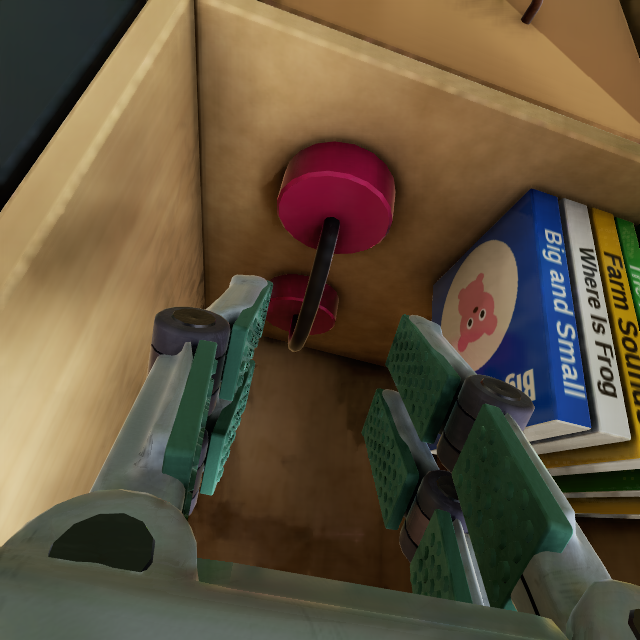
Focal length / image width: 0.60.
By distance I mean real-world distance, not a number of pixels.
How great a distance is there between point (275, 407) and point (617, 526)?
0.355m

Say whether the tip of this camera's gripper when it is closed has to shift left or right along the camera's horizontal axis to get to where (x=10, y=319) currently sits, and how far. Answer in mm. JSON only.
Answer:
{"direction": "left", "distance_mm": 92}

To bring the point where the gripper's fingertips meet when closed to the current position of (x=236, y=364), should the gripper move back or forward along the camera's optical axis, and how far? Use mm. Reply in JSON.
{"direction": "back", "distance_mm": 34}

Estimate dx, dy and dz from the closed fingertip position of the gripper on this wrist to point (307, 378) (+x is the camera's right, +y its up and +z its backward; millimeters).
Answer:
(-17, -58, -411)

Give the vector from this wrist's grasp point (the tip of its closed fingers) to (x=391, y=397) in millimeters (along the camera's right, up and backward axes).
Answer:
(25, -6, -13)

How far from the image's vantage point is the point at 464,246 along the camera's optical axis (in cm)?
31.8

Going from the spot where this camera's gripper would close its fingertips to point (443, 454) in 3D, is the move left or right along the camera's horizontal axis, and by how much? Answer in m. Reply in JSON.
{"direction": "right", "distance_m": 0.030}

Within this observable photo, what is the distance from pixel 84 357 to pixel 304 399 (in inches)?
14.52

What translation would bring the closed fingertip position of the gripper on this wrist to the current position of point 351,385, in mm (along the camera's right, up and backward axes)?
(43, -70, -422)

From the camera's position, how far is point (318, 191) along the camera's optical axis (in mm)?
250

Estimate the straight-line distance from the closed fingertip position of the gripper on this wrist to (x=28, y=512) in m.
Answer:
0.137

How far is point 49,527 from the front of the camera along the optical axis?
1.38 inches

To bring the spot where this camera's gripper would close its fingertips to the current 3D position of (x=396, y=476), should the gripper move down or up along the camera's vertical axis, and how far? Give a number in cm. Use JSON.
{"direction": "down", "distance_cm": 2.2}

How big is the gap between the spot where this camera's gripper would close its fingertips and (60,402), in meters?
0.116

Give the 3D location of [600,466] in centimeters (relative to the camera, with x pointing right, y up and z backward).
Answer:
(15.1, -7.9, -21.4)

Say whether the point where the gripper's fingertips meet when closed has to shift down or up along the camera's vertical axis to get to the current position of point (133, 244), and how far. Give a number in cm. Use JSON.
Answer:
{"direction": "up", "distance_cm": 5.9}

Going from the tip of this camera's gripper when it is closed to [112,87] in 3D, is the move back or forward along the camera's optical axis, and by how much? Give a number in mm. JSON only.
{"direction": "forward", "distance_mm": 27}

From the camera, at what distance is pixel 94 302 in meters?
0.173

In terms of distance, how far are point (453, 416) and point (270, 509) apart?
0.426m

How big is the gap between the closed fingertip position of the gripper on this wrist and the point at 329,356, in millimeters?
433
